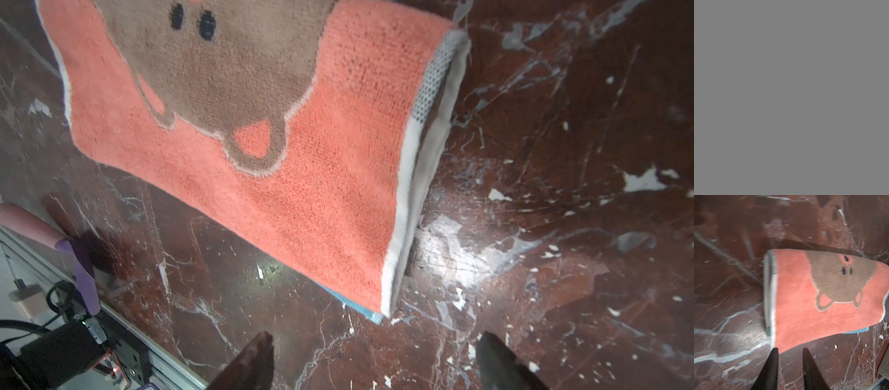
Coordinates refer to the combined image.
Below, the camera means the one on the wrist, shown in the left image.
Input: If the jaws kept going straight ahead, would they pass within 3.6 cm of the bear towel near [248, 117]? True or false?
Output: false
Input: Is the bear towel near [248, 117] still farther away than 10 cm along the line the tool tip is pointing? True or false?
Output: false
